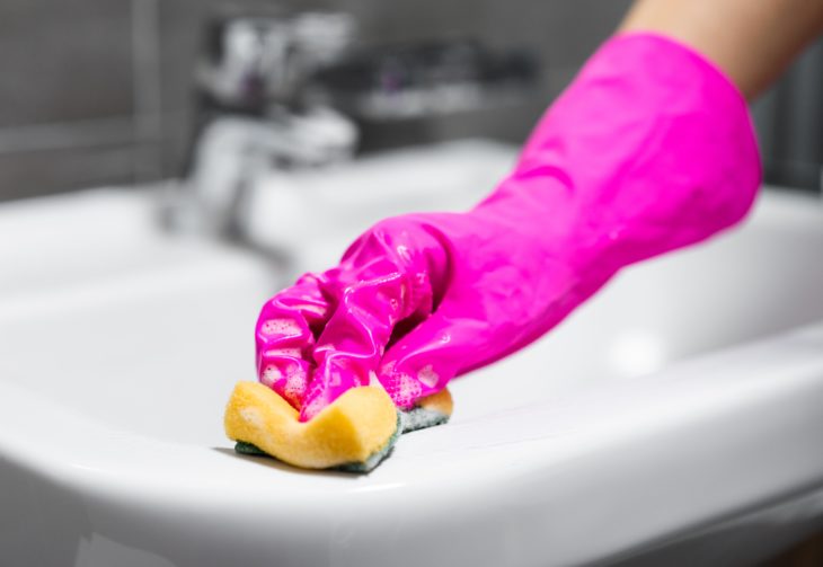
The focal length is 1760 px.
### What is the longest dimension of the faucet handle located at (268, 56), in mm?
108 mm.

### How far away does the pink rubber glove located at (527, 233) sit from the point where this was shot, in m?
0.793 m.

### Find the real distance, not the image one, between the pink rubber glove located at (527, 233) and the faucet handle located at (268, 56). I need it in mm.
390 mm.

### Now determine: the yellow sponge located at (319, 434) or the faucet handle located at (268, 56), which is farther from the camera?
The faucet handle.

